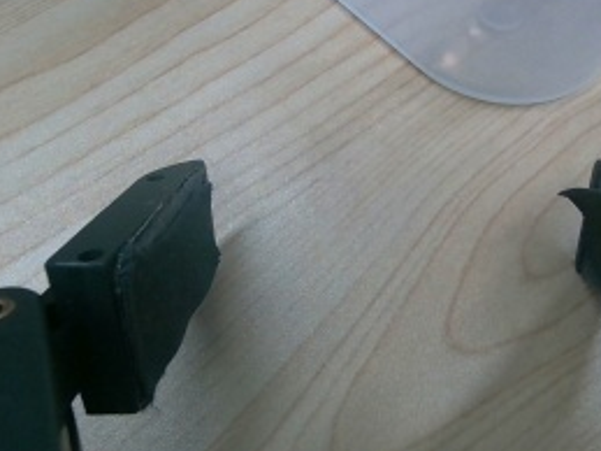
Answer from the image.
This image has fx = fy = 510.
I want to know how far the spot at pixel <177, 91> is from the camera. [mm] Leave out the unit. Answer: 124
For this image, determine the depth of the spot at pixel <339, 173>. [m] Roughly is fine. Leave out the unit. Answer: 0.11
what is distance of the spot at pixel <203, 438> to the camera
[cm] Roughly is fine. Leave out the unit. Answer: 9
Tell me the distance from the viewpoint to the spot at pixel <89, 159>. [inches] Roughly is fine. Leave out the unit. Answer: 5
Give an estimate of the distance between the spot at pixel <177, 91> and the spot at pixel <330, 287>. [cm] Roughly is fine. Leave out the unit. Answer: 6
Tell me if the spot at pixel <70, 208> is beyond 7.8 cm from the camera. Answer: Yes
